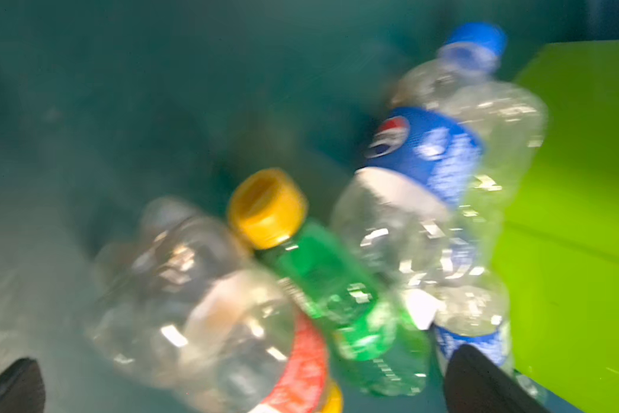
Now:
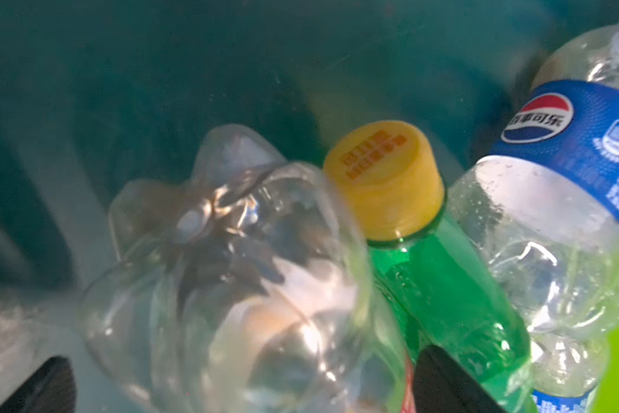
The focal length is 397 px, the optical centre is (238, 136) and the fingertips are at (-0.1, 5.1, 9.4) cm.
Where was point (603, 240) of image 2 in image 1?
[440, 212]
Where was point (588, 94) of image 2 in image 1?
[415, 114]
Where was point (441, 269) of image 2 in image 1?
[312, 258]
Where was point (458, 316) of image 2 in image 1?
[327, 286]
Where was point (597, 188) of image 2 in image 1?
[423, 180]
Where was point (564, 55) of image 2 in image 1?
[407, 81]
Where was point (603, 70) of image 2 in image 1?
[426, 94]
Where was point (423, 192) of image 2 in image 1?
[289, 212]
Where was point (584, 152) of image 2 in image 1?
[410, 157]
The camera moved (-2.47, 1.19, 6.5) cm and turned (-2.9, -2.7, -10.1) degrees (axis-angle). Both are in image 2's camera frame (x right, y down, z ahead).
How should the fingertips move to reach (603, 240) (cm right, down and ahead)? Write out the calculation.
In image 1: (440, 212)
Lens distortion: small
With the camera's turn undone = (440, 212) rotated by (2.9, 2.7, 10.1) degrees = (447, 229)
Shift in x = 447 - 603 = -156 px
Pixels from centre = 447 - 238 = 209 px
Depth = (focal length × move right - pixels from centre × move ahead) / shift = (397 × (-2.47) - 209 × 6.5) / (-156) = (-980.59 - 1358.5) / (-156) = -2339.09 / (-156) = 15.0 cm
Right of the camera ≈ 13.9 cm
Down from the camera ≈ 3.6 cm
Offset = (right, down, depth) - fingertips = (13.9, 3.6, 15.0) - (-0.1, 5.1, 9.4) = (14.0, -1.5, 5.6) cm
Between the fingers? no
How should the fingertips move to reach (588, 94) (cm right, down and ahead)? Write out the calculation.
In image 1: (415, 114)
Lens distortion: small
With the camera's turn undone = (415, 114) rotated by (2.9, 2.7, 10.1) degrees = (441, 127)
Shift in x = 441 - 588 = -147 px
Pixels from centre = 441 - 238 = 203 px
Depth = (focal length × move right - pixels from centre × move ahead) / shift = (397 × (-2.47) - 203 × 6.5) / (-147) = (-980.59 - 1319.5) / (-147) = -2300.09 / (-147) = 15.6 cm
Right of the camera = (x - centre x) × depth / focal length = (588 - 238) × 15.6 / 397 = 13.8 cm
Down from the camera = (y - centre y) × depth / focal length = (94 - 136) × 15.6 / 397 = -1.7 cm
Offset = (right, down, depth) - fingertips = (13.8, -1.7, 15.6) - (-0.1, 5.1, 9.4) = (13.9, -6.8, 6.2) cm
Between the fingers? no
